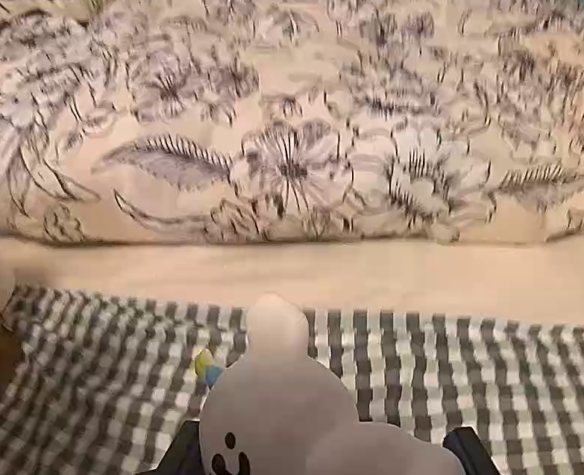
(1) What distance is the checked blanket at 516,409 from the camera at? Answer in a sentence.
Solution: The camera depth at the checked blanket at 516,409 is 0.24 m.
(2) Is the surface at 368,226 nearer to the point the photo was taken from than the surface at 315,440? Return a boolean.
Solution: false
(3) What's the camera depth reading for the surface at 383,36? Answer in a sentence.
Solution: In this image, the depth of the surface at 383,36 is roughly 0.54 m.
(4) Could you work out the distance between the checked blanket at 516,409 and the surface at 368,226? Answer in a sentence.
Solution: The checked blanket at 516,409 and the surface at 368,226 are 0.21 m apart.
(5) how far away is the surface at 265,228 from the camera in this shot
Answer in a sentence.
Solution: The distance between the lens and the surface at 265,228 is 0.41 m.
(6) Which lies at a shorter distance from the camera: the surface at 432,438 or the surface at 215,243? Answer in a sentence.
Solution: Checking the surface at 432,438 against the surface at 215,243, the one with less depth is the surface at 432,438.
(7) How far are the surface at 432,438 and the surface at 383,36 from each other? Answer in a sentence.
Solution: The estimated distance from the surface at 383,36 to the surface at 432,438 is 0.49 m.
